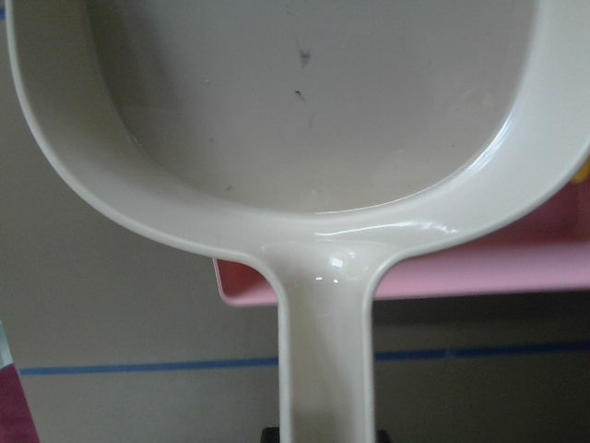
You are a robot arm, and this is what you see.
Operator: Please report the distance between the lens and the surface at 256,209.
A: 10.1 cm B: 18.8 cm C: 5.5 cm D: 2.9 cm
Robot: B
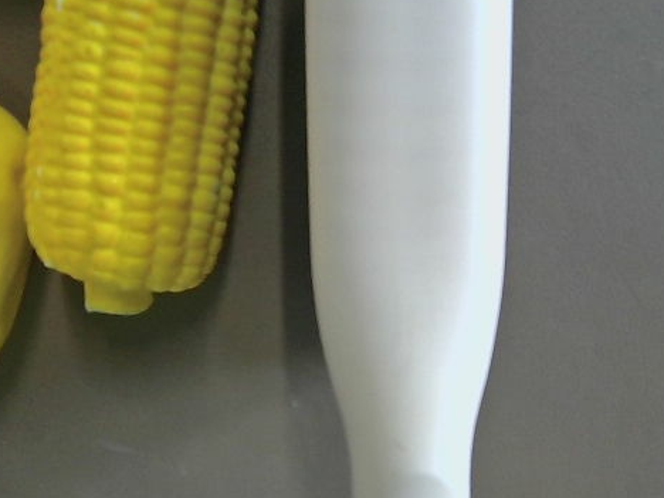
Operator: Please report the distance between the lens and the surface at 544,175.
A: 18.3 cm B: 11.1 cm
Robot: A
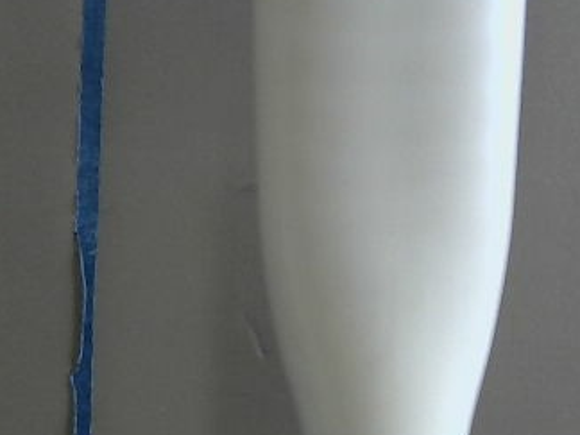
Operator: Please report the distance between the lens and the surface at 373,385.
A: 23.0 cm B: 12.9 cm C: 40.9 cm
Robot: B
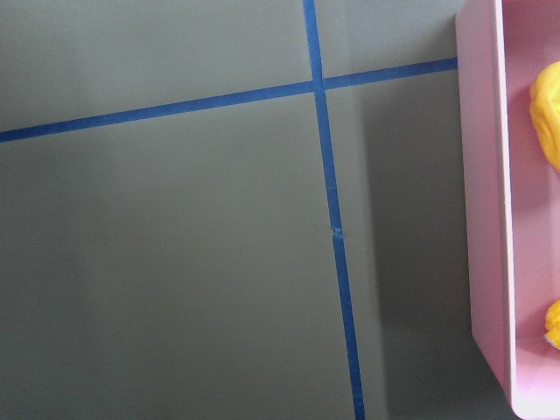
Operator: Please report the distance between the lens and the surface at 339,35.
A: 36.0 cm B: 11.3 cm C: 20.1 cm
Robot: A
